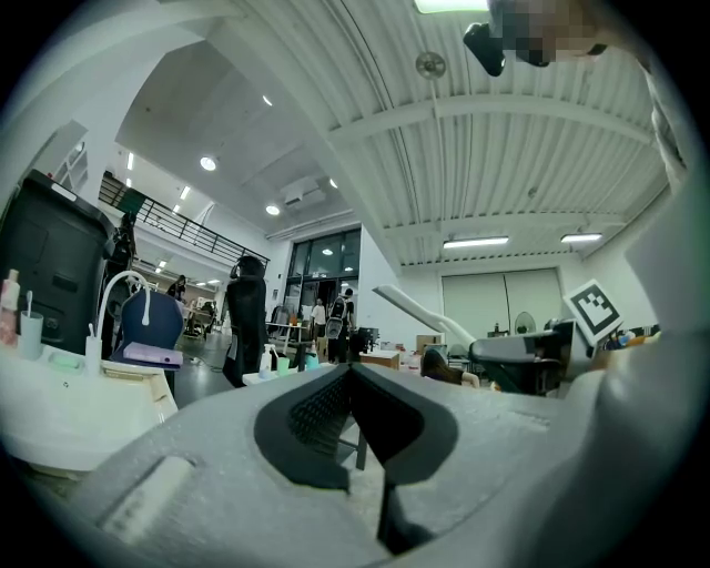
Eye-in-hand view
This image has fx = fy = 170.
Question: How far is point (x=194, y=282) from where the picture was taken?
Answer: 4.06m

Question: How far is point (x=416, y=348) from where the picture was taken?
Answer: 3.73m

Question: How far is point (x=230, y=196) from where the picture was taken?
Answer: 4.60m

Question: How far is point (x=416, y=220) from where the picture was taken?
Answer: 2.65m

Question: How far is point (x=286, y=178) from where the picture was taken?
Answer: 4.32m

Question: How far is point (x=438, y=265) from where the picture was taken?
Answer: 4.20m

